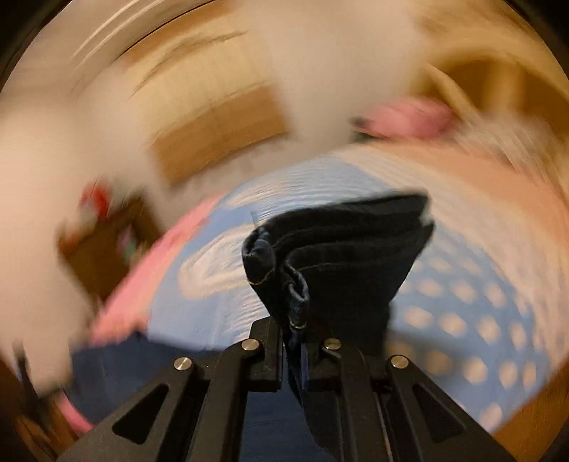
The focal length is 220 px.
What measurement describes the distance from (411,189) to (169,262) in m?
0.89

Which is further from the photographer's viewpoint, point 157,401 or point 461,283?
point 461,283

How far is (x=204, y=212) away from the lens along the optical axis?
1143 millimetres

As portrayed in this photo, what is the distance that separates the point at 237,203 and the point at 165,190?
170.4 cm

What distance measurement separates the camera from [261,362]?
0.07 m

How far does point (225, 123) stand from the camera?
1.92m

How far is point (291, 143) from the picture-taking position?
6.996 feet

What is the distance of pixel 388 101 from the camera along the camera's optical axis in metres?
1.69

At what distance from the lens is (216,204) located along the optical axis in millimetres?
1210

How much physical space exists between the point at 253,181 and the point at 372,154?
806 millimetres

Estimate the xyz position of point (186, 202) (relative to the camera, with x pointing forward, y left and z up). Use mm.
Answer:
(2362, 1192, 488)

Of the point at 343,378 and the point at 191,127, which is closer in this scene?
the point at 343,378

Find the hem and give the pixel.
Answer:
(341,263)

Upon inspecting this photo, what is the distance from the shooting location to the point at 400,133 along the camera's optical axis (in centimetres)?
102.5

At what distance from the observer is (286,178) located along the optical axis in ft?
4.02

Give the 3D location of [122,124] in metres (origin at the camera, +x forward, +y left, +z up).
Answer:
(1.749, 1.956, 1.421)

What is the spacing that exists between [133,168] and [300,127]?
6.602 feet

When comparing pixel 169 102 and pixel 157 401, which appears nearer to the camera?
pixel 157 401
